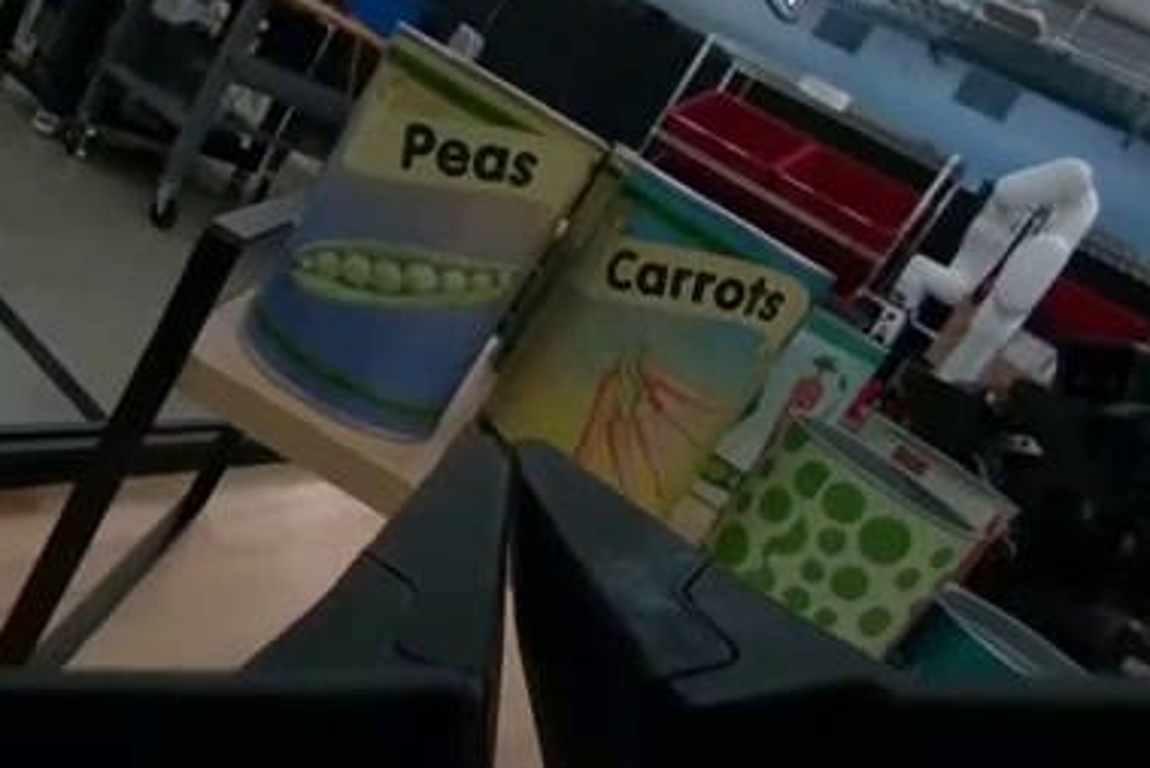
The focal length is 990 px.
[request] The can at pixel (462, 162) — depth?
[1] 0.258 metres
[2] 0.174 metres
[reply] 1
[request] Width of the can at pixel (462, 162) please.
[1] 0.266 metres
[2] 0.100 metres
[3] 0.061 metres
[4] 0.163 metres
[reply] 3
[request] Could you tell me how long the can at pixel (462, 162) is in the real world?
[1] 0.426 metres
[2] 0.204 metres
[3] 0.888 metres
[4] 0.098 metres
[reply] 4
